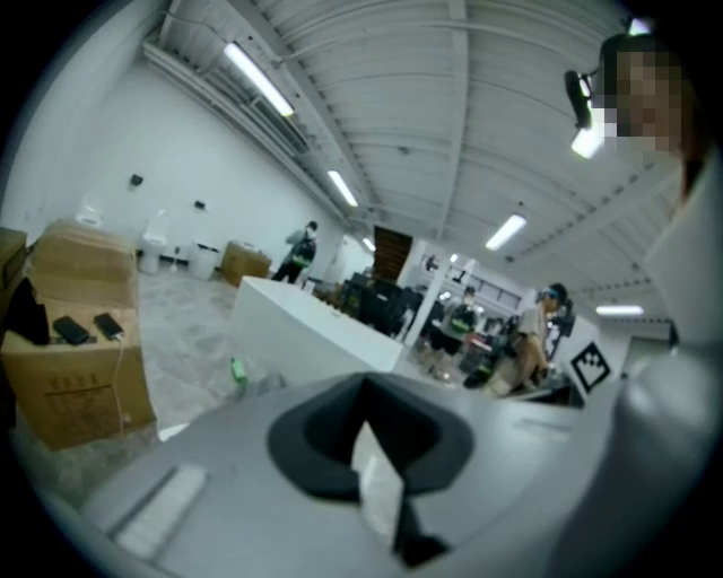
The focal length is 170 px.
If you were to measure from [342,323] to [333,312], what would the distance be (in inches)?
10.87

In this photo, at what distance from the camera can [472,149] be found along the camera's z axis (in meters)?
1.458

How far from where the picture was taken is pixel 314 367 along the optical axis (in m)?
1.005

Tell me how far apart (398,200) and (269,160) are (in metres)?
2.848

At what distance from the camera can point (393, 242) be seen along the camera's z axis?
5186 millimetres

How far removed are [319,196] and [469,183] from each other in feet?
11.329

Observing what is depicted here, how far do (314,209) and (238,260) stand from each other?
2.694 m

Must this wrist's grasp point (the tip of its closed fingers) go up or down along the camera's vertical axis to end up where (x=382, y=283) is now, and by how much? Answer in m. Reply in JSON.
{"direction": "up", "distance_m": 0.118}

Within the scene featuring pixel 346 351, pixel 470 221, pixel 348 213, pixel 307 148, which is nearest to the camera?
pixel 346 351

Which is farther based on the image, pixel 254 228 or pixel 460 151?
pixel 254 228

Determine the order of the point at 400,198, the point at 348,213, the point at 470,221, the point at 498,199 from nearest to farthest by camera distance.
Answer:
the point at 498,199 < the point at 470,221 < the point at 400,198 < the point at 348,213

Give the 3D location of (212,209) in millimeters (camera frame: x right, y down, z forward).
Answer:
(-2614, -1410, 2205)

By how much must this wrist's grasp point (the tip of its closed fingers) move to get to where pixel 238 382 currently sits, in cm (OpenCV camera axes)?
(-85.8, 57.1, 81.1)

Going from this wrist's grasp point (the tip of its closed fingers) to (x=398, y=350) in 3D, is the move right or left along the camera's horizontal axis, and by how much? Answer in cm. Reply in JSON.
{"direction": "right", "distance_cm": 27.7}

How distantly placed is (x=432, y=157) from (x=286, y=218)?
3363 millimetres

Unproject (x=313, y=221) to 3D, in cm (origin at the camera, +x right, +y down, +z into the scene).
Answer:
(-85.7, -117.0, 270.8)

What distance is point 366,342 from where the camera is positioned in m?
1.237

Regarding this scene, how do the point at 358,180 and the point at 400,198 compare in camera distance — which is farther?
the point at 400,198

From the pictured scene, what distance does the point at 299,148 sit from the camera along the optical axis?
7.887 ft

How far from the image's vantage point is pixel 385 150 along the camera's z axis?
2145mm

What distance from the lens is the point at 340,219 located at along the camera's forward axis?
547.5 centimetres

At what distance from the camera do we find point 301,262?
8.456 ft

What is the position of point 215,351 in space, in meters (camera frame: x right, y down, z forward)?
(-1.168, 0.481, 1.043)

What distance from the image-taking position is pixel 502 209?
6.974 feet

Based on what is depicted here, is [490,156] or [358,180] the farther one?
[358,180]

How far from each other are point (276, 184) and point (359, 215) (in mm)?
2502

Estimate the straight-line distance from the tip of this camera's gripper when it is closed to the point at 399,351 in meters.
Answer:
1.332
